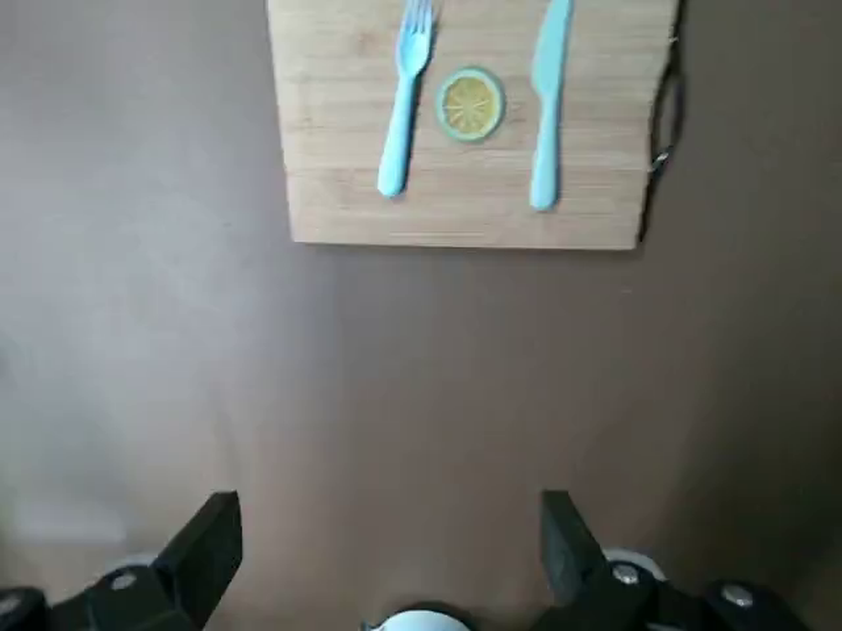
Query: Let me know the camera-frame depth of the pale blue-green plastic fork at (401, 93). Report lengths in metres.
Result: 0.444 m
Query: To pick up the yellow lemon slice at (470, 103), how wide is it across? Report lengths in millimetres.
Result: 59 mm
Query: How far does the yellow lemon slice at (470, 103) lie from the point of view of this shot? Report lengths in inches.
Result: 17.5 in
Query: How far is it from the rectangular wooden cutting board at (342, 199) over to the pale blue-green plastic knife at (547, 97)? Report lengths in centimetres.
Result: 20.7 cm
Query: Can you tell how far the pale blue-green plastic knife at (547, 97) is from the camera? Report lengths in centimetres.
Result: 43.7 cm
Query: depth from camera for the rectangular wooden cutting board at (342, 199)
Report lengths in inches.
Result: 19.3 in
